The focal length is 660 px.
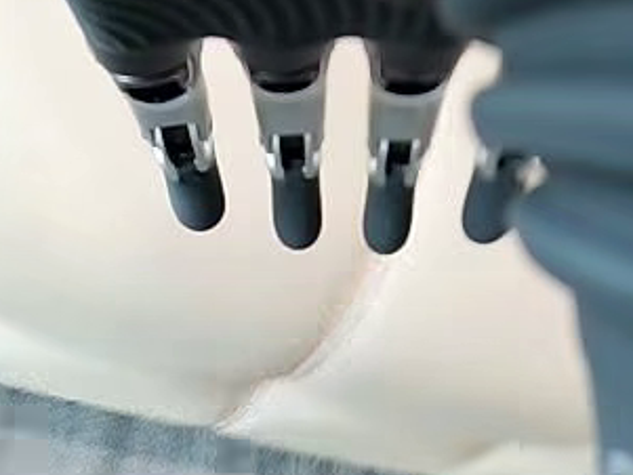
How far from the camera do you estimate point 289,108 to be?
15.4 cm

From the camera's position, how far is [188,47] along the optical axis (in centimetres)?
11.9

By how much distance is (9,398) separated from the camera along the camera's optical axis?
0.554 metres

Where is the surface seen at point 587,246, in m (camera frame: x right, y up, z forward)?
(0.022, -0.001, 0.053)

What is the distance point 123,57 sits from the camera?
0.115m

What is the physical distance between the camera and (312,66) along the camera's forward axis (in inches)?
5.04

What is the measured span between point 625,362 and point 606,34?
27 millimetres

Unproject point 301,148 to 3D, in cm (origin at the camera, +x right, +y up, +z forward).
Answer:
(-0.3, 2.2, 17.4)

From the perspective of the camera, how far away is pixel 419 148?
0.160 m

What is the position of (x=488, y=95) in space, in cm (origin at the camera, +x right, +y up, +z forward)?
(1.7, 1.4, 6.7)

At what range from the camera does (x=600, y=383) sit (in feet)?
0.201

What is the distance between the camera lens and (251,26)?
84 mm

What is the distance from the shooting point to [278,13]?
81mm
